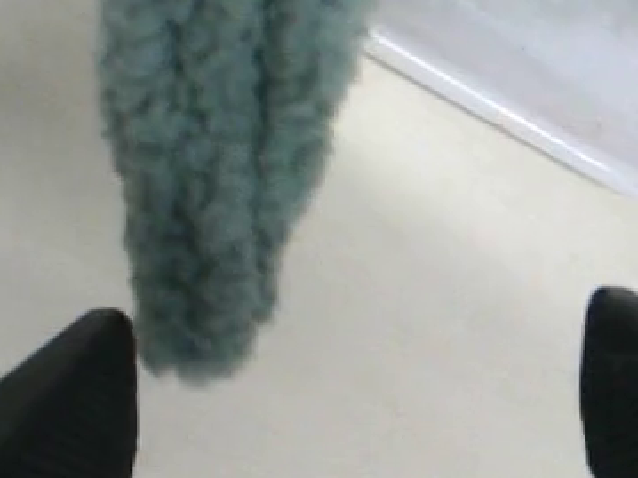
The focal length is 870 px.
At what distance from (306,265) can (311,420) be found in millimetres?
44

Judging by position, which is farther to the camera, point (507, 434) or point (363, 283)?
point (507, 434)

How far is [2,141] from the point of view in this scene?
184mm

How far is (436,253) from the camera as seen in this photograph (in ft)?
0.753

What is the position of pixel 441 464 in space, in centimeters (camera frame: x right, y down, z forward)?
(3.4, 6.3, 25.4)

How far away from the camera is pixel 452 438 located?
0.252 meters

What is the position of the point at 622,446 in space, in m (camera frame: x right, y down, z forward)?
(0.036, 0.025, 0.108)

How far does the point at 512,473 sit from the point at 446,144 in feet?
0.343

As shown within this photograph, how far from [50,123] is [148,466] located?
9.0 cm

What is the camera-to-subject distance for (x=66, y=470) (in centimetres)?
9.6

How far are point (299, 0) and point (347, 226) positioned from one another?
0.394ft

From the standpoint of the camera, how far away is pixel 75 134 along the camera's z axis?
18.8 centimetres

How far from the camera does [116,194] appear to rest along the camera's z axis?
0.643 feet

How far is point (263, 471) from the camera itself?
23.5cm

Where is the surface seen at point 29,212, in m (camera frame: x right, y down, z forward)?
(-0.063, -0.006, 0.192)

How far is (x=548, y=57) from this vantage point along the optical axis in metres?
0.219

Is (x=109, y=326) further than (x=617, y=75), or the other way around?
(x=617, y=75)

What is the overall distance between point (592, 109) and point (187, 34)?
154mm

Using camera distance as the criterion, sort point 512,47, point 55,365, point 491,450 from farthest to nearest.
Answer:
point 491,450 → point 512,47 → point 55,365

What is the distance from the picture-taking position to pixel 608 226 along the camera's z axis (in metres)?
0.244

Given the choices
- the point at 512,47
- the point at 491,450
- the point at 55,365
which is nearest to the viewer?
the point at 55,365

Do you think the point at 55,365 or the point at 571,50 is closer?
the point at 55,365

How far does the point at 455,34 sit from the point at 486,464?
125 millimetres
